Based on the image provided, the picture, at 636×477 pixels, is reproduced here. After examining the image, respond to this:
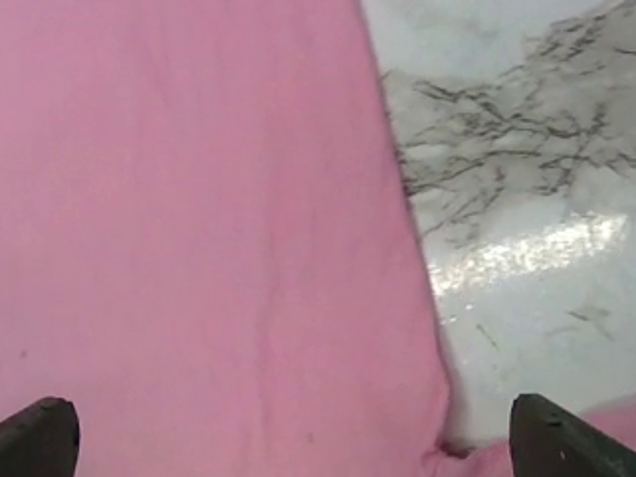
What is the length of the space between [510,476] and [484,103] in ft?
0.48

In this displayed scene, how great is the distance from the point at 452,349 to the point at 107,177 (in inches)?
8.79

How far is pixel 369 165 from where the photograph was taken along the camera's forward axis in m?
0.34

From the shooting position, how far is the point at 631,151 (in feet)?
0.90

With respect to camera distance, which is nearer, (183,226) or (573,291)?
(573,291)

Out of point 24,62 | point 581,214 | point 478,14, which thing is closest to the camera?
point 581,214

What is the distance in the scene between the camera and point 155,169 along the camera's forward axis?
0.41 meters

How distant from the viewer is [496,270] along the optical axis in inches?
12.00

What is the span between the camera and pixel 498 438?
0.30m

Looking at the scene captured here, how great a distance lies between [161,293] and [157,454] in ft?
0.29

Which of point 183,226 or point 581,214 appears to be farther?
point 183,226

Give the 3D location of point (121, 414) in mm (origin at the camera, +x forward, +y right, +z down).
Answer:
(433, -111, 100)

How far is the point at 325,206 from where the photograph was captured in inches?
13.82

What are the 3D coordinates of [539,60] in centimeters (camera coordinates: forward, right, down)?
(29.5, 8.2, -6.6)

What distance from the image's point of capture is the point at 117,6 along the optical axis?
1.405ft

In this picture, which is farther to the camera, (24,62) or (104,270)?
(24,62)

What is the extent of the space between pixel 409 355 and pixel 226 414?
11.2cm

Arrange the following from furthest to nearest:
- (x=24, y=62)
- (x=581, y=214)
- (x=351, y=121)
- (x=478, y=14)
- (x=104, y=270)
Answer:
(x=24, y=62) → (x=104, y=270) → (x=351, y=121) → (x=478, y=14) → (x=581, y=214)

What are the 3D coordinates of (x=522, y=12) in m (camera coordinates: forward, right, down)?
(0.299, 0.077, -0.084)

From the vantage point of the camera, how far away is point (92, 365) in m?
0.45

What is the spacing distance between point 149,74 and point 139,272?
0.10m

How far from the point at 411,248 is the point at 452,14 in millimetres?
94

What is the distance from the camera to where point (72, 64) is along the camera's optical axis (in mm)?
452
